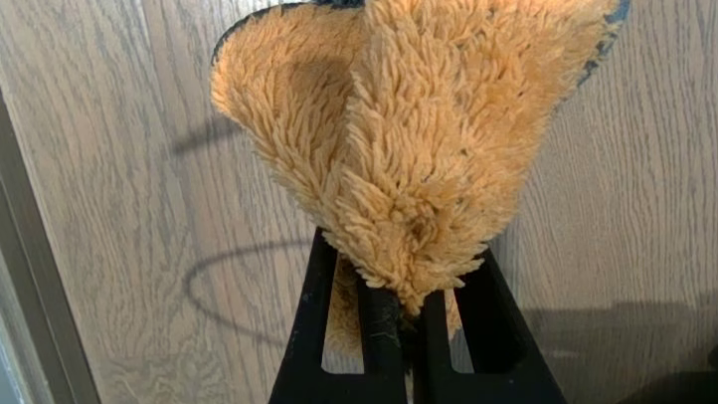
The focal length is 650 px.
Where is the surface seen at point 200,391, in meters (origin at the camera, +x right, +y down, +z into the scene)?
(-0.143, 0.170, 0.570)

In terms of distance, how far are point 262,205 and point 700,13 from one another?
33.5cm

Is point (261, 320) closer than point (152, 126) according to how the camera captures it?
No

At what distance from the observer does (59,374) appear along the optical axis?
506 mm

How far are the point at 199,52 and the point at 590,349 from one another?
398mm

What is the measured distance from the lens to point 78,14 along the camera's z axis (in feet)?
1.436

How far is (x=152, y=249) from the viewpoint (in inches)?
20.13

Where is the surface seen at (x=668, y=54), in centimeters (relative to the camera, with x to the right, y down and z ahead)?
(21.2, -10.1, 45.4)

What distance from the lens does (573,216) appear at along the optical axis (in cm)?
50.4

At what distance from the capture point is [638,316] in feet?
1.774

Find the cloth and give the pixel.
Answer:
(433, 91)

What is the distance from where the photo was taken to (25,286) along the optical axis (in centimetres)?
47.1

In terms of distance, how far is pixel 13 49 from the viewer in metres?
0.445

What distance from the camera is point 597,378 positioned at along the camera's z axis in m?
0.566

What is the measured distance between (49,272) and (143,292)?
0.244ft

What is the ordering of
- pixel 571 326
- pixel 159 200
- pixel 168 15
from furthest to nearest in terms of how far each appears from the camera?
pixel 571 326 → pixel 159 200 → pixel 168 15

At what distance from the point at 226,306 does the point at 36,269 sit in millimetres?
150
